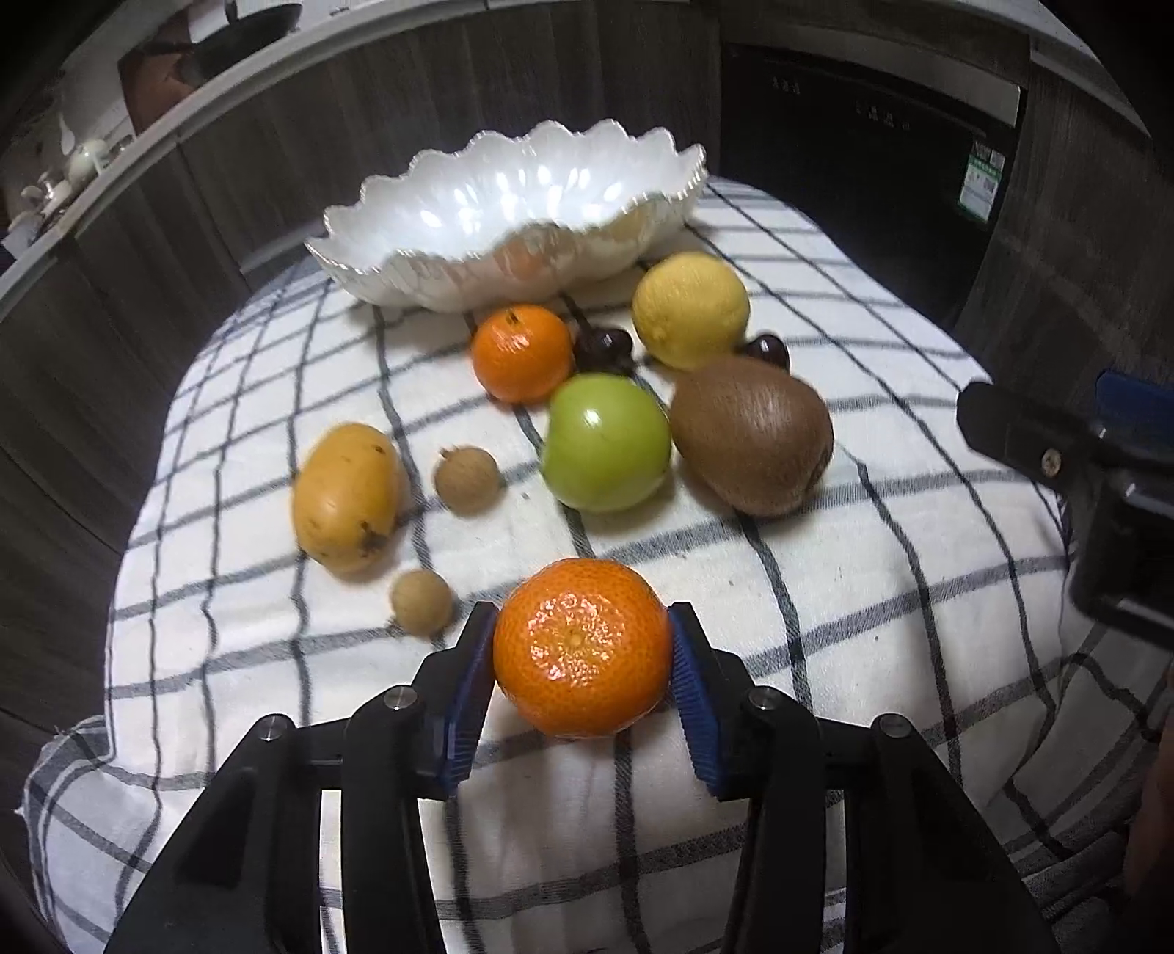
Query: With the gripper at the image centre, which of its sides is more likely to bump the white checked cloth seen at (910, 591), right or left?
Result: right
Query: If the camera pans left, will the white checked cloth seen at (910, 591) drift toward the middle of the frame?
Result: no
